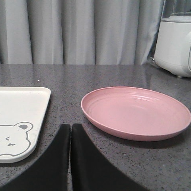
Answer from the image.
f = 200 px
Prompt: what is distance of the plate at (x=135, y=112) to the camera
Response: 0.400 metres.

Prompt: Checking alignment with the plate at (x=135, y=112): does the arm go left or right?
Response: Right.

